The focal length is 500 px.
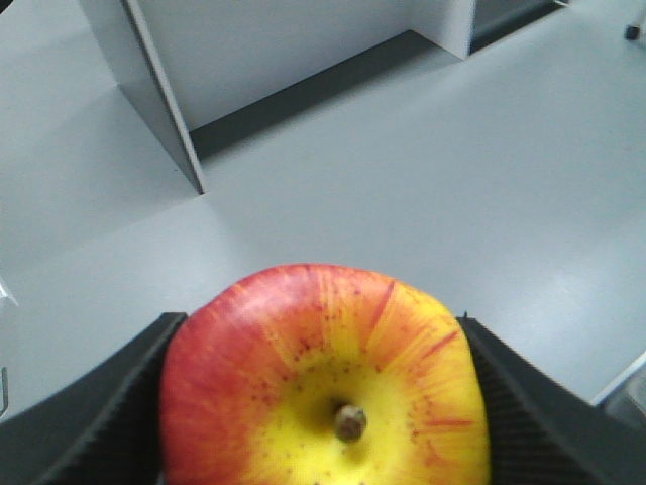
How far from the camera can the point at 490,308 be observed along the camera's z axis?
1.279m

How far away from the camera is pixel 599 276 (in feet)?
4.312

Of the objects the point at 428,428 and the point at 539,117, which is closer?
the point at 428,428

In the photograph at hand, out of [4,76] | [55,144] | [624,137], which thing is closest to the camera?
[624,137]

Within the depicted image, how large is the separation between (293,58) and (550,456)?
1.927 metres

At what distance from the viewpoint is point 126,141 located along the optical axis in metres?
1.805

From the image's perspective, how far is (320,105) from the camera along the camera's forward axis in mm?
1860

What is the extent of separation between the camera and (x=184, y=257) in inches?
57.31

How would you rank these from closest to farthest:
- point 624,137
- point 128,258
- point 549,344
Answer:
1. point 549,344
2. point 128,258
3. point 624,137

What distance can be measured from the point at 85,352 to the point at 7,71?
5.016 ft

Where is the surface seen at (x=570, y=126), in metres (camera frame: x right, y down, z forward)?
(0.825, -0.330, 1.681)

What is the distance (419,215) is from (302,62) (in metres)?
0.820

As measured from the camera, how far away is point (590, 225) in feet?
4.650

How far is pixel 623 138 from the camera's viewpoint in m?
1.629

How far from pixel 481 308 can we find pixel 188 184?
3.239 ft

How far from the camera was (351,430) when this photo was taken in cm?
9.4

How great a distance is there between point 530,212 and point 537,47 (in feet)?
2.876

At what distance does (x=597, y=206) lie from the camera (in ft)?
4.789

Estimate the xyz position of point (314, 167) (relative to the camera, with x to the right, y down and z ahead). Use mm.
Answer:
(-29, -194, 1657)

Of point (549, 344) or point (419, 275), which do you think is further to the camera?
point (419, 275)

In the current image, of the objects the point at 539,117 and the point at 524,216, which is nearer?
the point at 524,216

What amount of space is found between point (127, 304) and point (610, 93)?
1736 millimetres

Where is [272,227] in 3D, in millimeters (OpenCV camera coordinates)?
(-154, 7, 1504)
